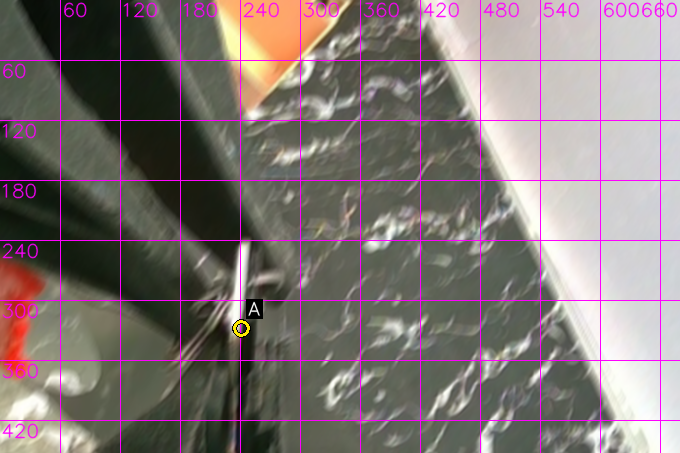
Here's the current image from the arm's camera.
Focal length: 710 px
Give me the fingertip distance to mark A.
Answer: 17 millimeters.
